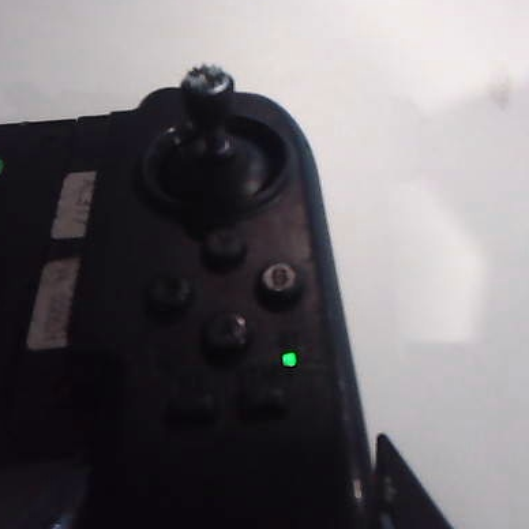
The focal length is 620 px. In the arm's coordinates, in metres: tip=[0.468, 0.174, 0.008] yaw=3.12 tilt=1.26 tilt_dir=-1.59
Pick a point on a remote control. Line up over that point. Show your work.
Remote control: at (128, 325)
Spot straight below the gripper: (240, 441)
Error right in the picture ~ -0.017 m
Error up in the picture ~ 0.013 m
Picture right, in the arm's axes = (cos(yaw), sin(yaw)) = (cos(3.12), sin(3.12)) = (-1.000, 0.022)
Picture up, in the arm's axes = (-sin(yaw), cos(yaw)) = (-0.022, -1.000)
Move = error right * picture right + error up * picture up = -0.017 * (-1.000, 0.022) + 0.013 * (-0.022, -1.000) = (0.017, -0.013) m
Target = tip + move = (0.468, 0.174) + (0.017, -0.013) = (0.485, 0.161) m
Length of the move = sqrt(0.017**2 + (-0.013)**2) = 0.021 m
Lined up to begin with (within 0.02 m)? 0.021 >= 0.02, so no
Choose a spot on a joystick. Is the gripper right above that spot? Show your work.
Joystick: at (207, 98)
Spot straight below the gripper: (240, 441)
Error right in the picture ~ -0.008 m
Error up in the picture ~ 0.047 m
Picture right, in the arm's axes = (cos(yaw), sin(yaw)) = (cos(3.12), sin(3.12)) = (-1.000, 0.022)
Picture up, in the arm's axes = (-sin(yaw), cos(yaw)) = (-0.022, -1.000)
Move = error right * picture right + error up * picture up = -0.008 * (-1.000, 0.022) + 0.047 * (-0.022, -1.000) = (0.007, -0.047) m
Target = tip + move = (0.468, 0.174) + (0.007, -0.047) = (0.475, 0.127) m
Length of the move = sqrt(0.007**2 + (-0.047)**2) = 0.048 m
Lined up (within 0.02 m)? 0.048 >= 0.02, so no
